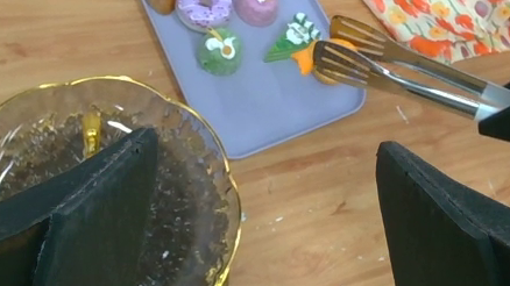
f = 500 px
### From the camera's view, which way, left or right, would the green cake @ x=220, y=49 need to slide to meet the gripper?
right

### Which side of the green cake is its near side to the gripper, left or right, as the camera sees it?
right

